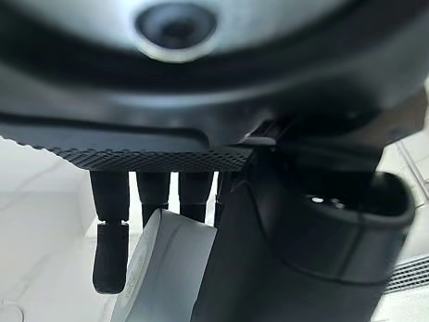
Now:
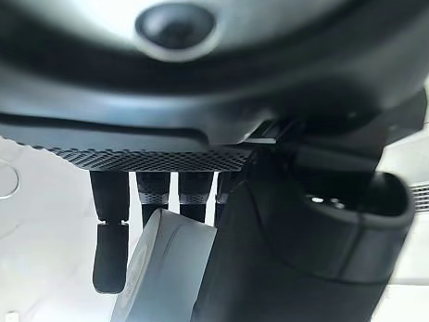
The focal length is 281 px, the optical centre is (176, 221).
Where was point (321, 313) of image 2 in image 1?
on the gripper
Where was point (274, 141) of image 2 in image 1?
on the gripper
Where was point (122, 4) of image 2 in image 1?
moved
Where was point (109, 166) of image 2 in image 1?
on the gripper
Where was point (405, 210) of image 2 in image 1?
on the gripper
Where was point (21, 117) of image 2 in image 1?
on the gripper
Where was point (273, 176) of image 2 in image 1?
on the gripper
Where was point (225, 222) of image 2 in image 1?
on the gripper
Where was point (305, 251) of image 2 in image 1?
on the gripper
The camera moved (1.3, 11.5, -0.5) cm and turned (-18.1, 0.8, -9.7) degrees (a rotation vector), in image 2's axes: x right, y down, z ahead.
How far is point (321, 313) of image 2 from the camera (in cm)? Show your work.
Same point in image 1: it moves with the camera, so can't triangulate
Estimated depth ≈ 6.4 cm
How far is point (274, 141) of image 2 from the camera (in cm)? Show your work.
Same point in image 1: it moves with the camera, so can't triangulate
Estimated depth ≈ 6.3 cm
